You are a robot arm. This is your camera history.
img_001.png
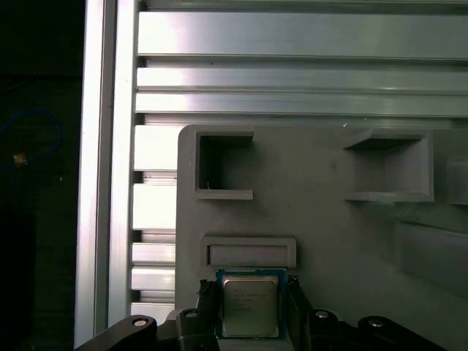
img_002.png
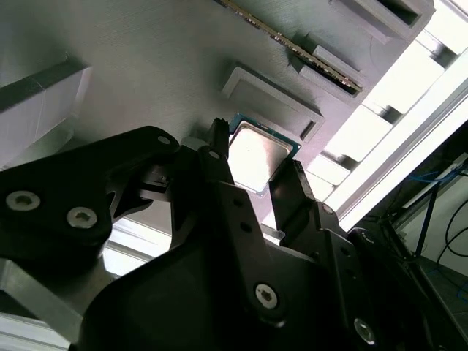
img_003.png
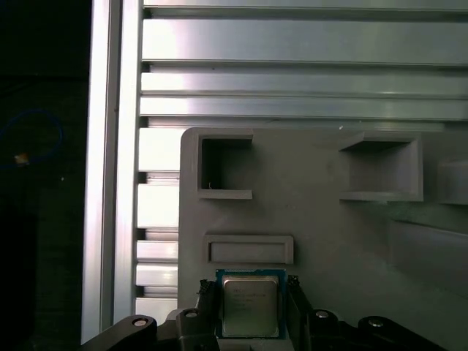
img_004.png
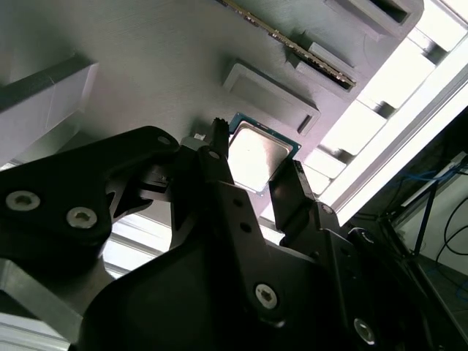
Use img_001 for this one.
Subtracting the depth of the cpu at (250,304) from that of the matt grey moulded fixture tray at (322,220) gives 3.8 cm.
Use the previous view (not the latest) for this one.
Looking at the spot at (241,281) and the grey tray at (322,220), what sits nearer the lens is the spot at (241,281).
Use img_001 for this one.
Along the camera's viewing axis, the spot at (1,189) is 106.6 cm out.
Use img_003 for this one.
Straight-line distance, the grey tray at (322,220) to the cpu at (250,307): 7.9 cm.
